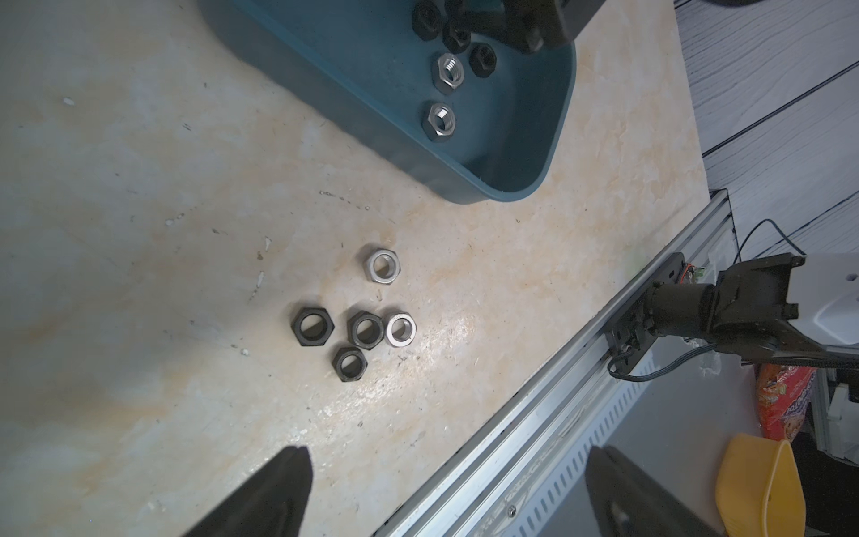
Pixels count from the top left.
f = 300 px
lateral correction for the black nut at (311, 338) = left
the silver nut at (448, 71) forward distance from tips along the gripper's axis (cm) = 23.0
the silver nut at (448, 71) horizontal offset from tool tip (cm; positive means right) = 0.8
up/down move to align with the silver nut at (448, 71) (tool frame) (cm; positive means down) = -12.3
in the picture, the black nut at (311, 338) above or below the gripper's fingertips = above
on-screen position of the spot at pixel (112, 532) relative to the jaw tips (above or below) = below
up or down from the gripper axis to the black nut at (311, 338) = down
